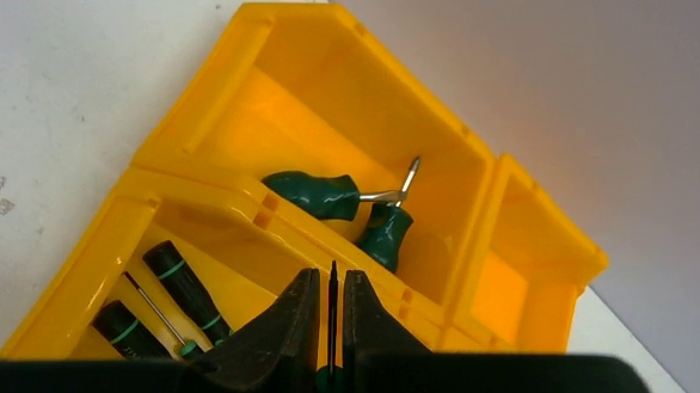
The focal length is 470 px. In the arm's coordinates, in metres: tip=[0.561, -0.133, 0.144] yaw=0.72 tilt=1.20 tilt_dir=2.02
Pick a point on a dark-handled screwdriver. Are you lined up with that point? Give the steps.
Dark-handled screwdriver: pixel (164, 259)
Where the gripper would land, going straight down: (213, 303)
Gap right in the picture ≈ -0.026 m
Gap up in the picture ≈ 0.020 m
Picture right, in the arm's axes = (cos(yaw), sin(yaw)) = (cos(0.72), sin(0.72)) = (0.752, 0.659)
Picture up, in the arm's axes = (-sin(yaw), cos(yaw)) = (-0.659, 0.752)
Move = gap right * picture right + gap up * picture up = -0.026 * (0.752, 0.659) + 0.020 * (-0.659, 0.752) = (-0.033, -0.002) m
New position = tip + move = (0.561, -0.133) + (-0.033, -0.002) = (0.528, -0.135) m
Distance to move = sqrt((-0.033)^2 + (-0.002)^2) = 0.033 m
Lined up (within 0.02 m)? 0.033 >= 0.02, so no
